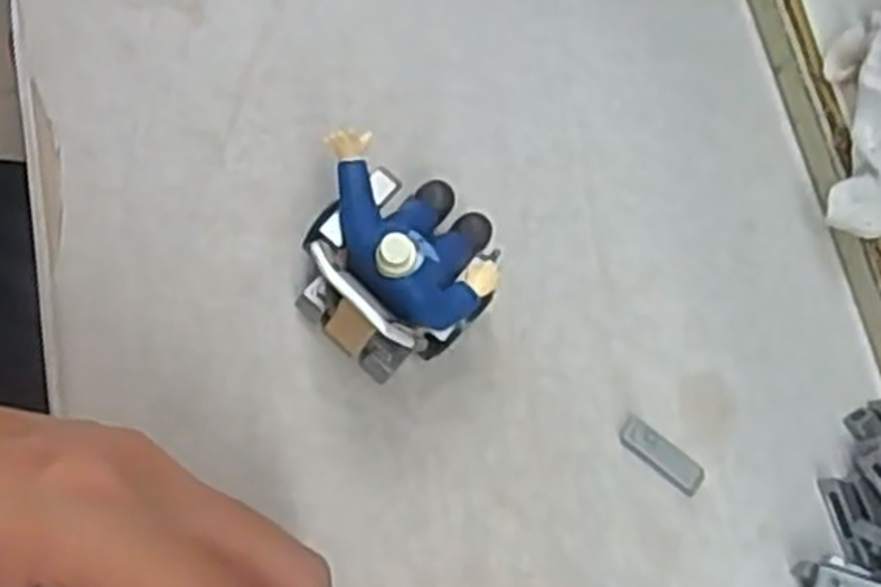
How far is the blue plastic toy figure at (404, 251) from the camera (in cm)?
25.0
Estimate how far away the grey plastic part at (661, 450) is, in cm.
27.4
